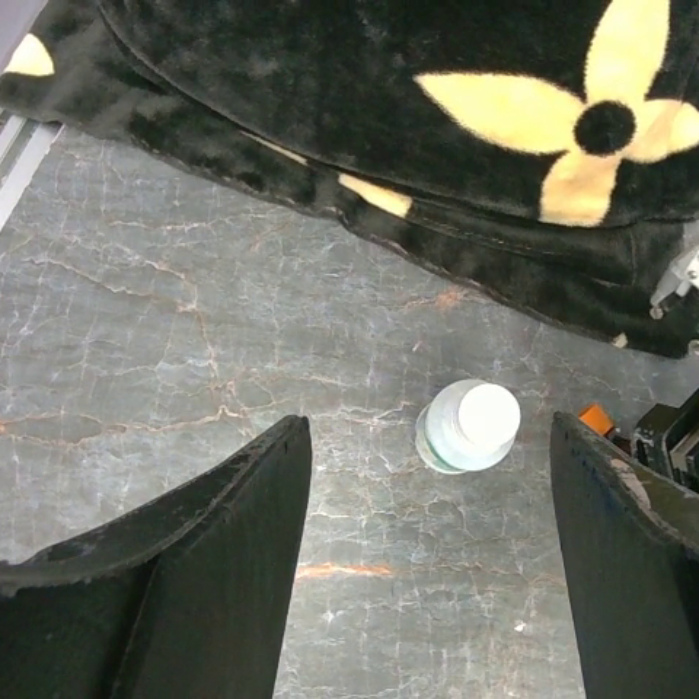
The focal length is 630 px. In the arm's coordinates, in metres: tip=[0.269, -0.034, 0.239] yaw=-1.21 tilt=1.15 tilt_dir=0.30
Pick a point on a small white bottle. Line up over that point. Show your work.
Small white bottle: at (471, 415)
Spot straight below the gripper: (381, 484)
Offset right in the image: about 0.035 m
Offset up in the image: about 0.025 m
Image right, in the arm's axes = (cos(yaw), sin(yaw)) = (cos(-1.21), sin(-1.21)) = (0.353, -0.936)
Image up, in the arm's axes = (-sin(yaw), cos(yaw)) = (0.936, 0.353)
Move = offset right * image right + offset up * image up = 0.035 * (0.353, -0.936) + 0.025 * (0.936, 0.353) = (0.036, -0.024) m
Target = tip + move = (0.269, -0.034) + (0.036, -0.024) = (0.305, -0.058) m
Length of the move = sqrt(0.036^2 + (-0.024)^2) = 0.043 m
Lined up already (within 0.02 m)? 0.043 >= 0.02, so no
